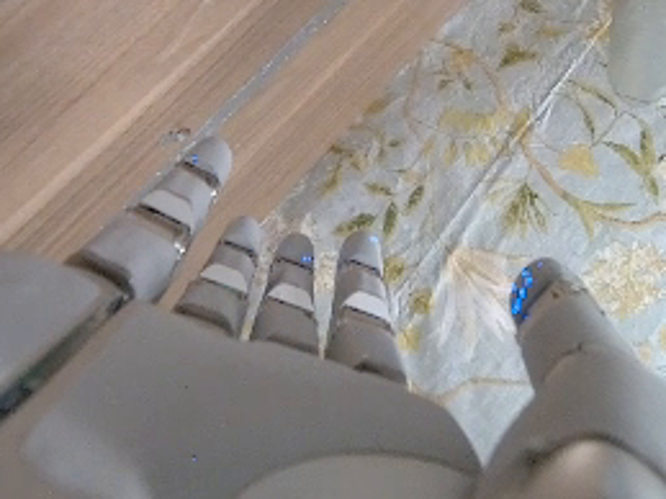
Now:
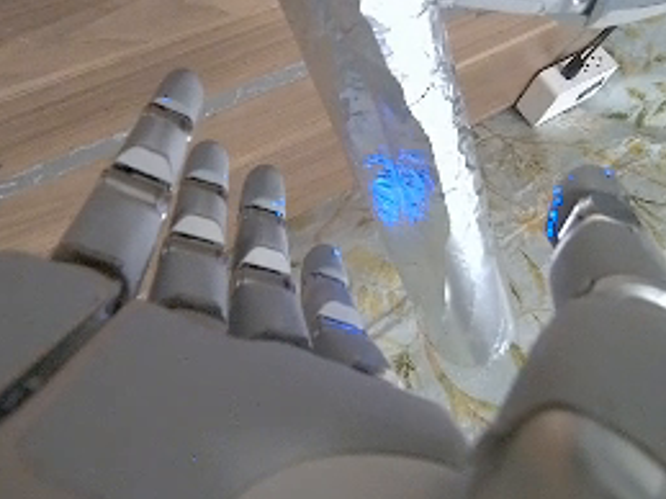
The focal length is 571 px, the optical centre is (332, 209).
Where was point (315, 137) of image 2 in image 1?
[394, 15]
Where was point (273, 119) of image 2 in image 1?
[370, 7]
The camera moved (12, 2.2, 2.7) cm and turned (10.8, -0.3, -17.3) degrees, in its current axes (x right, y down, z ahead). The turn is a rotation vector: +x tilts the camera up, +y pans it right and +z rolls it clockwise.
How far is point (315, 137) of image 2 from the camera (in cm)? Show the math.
Same point in image 1: (394, 15)
Lens distortion: small, but non-square pixels can throw off triangulation
Depth by eye ≈ 57.1 cm
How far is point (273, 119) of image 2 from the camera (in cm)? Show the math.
Same point in image 1: (370, 7)
Lens distortion: small, but non-square pixels can throw off triangulation
Depth by eye ≈ 49.9 cm
